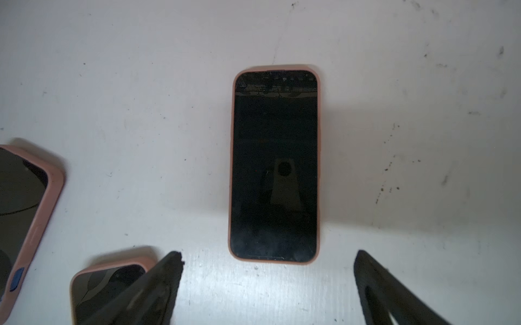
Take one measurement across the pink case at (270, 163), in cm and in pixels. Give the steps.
True span: about 7.3 cm
Opposite edges: (230, 163), (319, 165)
Apparent span = sqrt((319 - 230)^2 + (165 - 163)^2) = 89 px
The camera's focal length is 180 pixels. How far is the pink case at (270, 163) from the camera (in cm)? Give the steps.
Depth = focal length * true span / apparent span = 180 * 7.3 / 89 = 14.8 cm
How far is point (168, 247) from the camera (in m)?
0.160
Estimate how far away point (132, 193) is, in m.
0.166
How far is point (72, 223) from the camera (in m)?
0.168
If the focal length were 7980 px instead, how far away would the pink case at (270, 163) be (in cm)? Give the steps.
Depth = focal length * true span / apparent span = 7980 * 7.3 / 89 = 654.5 cm
